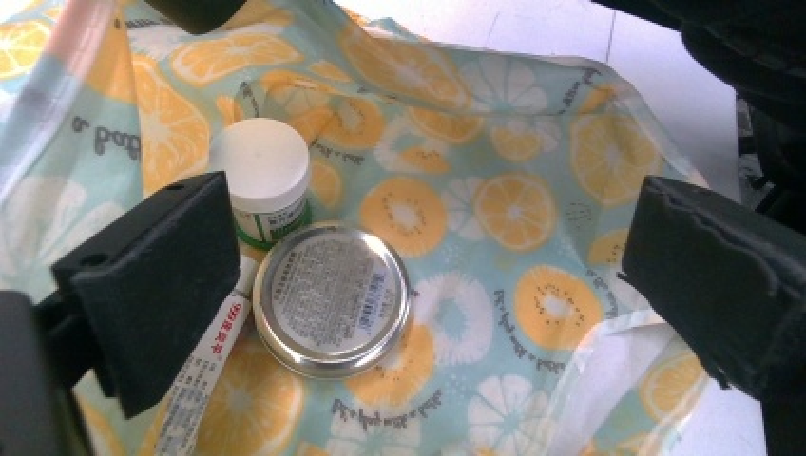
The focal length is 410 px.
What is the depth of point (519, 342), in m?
0.208
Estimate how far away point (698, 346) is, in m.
0.075
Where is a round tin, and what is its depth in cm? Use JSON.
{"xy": [333, 297], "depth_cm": 18.1}
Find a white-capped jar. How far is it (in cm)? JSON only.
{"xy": [259, 181], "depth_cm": 17.2}
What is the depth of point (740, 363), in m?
0.066
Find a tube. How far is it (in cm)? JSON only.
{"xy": [204, 373], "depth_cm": 16.9}
